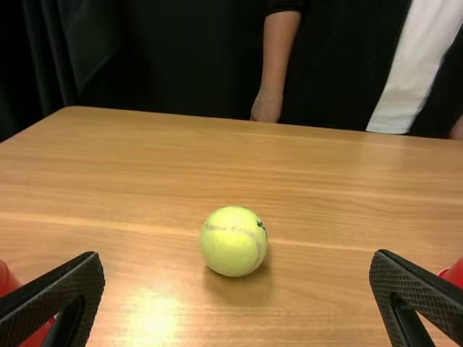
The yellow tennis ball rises 0.061 metres from the table.
